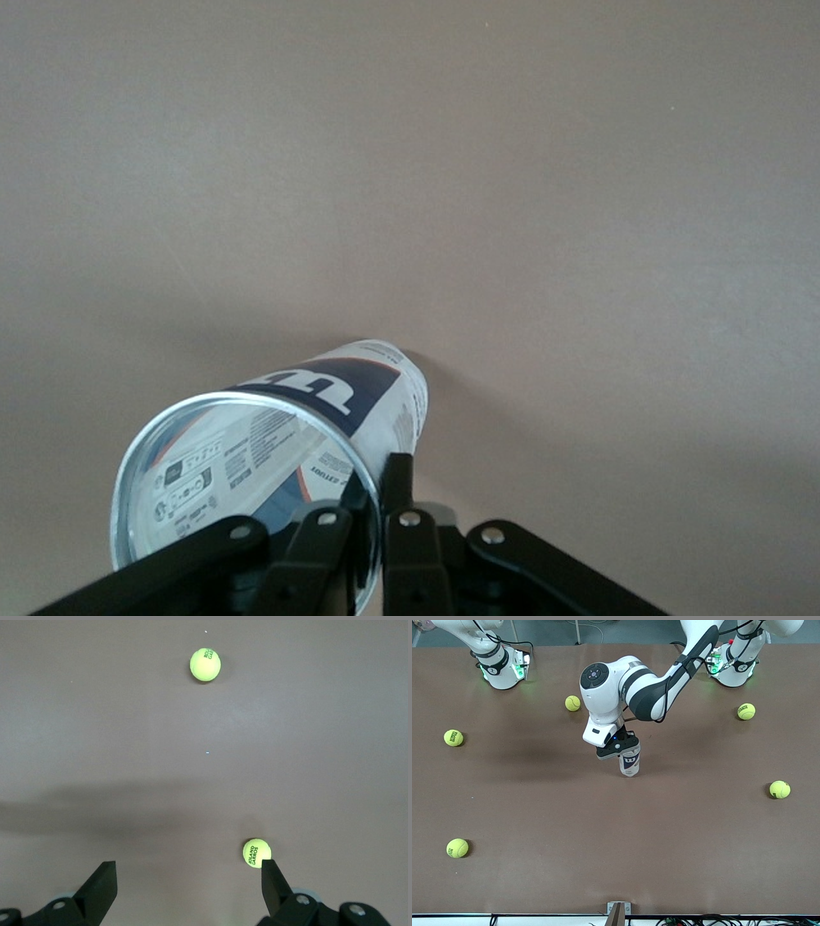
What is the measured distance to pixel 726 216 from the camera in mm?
309

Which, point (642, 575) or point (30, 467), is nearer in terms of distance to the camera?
point (642, 575)

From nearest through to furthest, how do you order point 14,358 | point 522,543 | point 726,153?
1. point 522,543
2. point 726,153
3. point 14,358

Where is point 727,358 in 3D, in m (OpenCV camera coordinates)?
(0.200, 0.032, 0.309)

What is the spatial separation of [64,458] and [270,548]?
0.352m

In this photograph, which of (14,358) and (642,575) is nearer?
(642,575)

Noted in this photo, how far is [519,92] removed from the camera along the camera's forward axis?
32.5 cm

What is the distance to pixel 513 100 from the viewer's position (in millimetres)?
326

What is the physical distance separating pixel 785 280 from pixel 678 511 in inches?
6.27

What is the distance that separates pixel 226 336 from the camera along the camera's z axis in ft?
1.166

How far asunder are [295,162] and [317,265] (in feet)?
0.241

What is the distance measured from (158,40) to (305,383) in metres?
0.333

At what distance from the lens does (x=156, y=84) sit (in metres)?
0.361

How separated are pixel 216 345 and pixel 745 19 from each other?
1.329ft

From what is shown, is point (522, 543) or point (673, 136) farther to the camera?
point (673, 136)

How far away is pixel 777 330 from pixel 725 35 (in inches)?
7.36

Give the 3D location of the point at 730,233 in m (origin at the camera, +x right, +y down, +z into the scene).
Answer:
(0.201, -0.047, 0.308)

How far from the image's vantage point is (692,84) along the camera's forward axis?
1.019ft

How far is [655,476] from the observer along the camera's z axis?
0.316 metres

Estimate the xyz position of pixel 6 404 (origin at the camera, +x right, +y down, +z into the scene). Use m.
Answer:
(-0.310, 0.074, 0.382)

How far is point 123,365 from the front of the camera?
367 millimetres

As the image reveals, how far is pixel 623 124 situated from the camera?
317 mm

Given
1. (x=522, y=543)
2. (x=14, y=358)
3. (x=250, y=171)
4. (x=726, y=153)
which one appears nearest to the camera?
(x=522, y=543)
